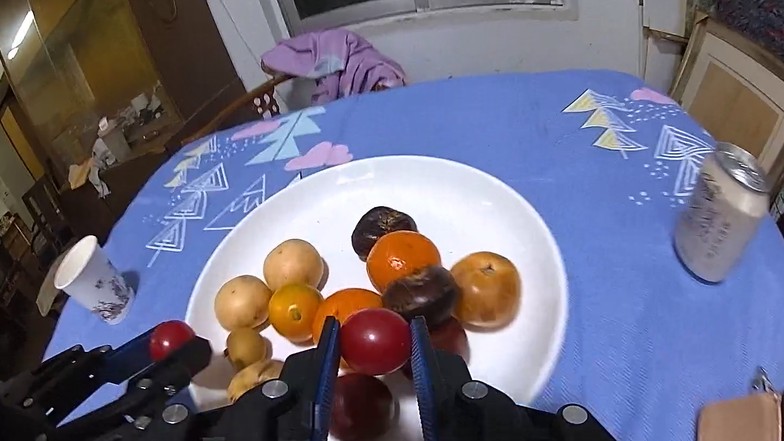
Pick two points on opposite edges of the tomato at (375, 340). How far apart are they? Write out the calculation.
True size ~ 2.5 cm
Opposite edges: (375, 308), (375, 375)
Apparent size = 375 - 308 = 67 px
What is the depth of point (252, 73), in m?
1.24
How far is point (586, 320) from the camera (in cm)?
18.0
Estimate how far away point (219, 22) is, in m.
1.05
